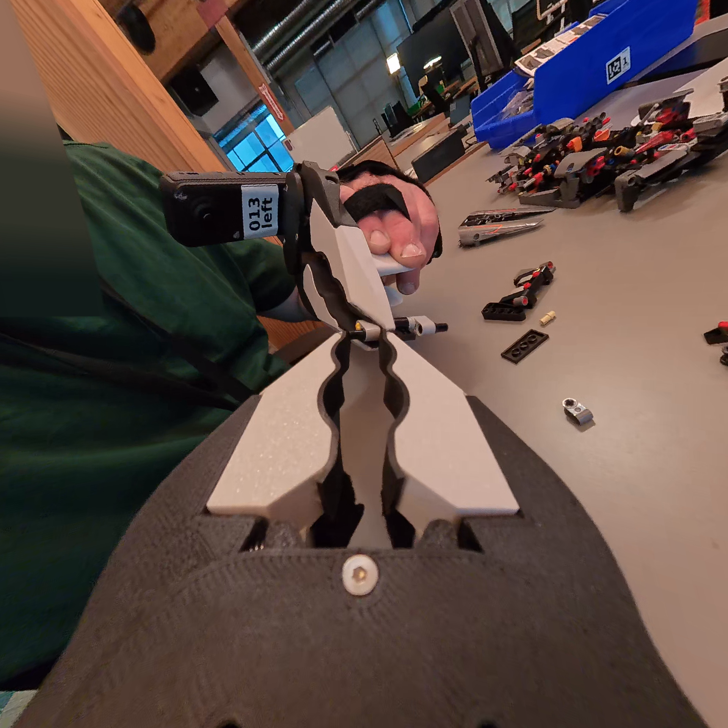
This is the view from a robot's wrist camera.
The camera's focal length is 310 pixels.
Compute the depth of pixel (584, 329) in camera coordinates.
Roughly 21.7cm.
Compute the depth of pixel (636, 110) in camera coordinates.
Roughly 41.8cm.
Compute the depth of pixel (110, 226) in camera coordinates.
Roughly 27.9cm.
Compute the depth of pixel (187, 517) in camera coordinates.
Roughly 6.1cm.
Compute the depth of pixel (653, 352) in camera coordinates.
Roughly 17.9cm.
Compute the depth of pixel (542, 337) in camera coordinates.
Roughly 22.9cm.
